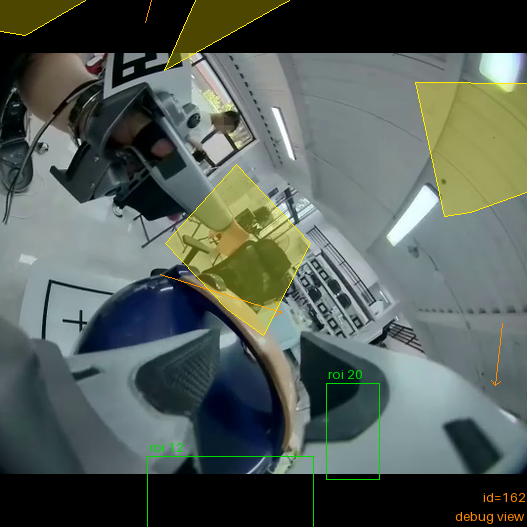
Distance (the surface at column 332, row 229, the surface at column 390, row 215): 553 centimeters
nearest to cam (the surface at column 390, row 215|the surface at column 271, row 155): the surface at column 390, row 215
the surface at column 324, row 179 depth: 278 centimeters
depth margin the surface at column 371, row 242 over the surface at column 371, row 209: 49 centimeters
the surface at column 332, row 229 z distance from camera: 697 centimeters
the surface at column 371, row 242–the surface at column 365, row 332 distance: 181 centimeters
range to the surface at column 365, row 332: 253 centimeters
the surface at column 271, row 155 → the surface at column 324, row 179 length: 204 centimeters
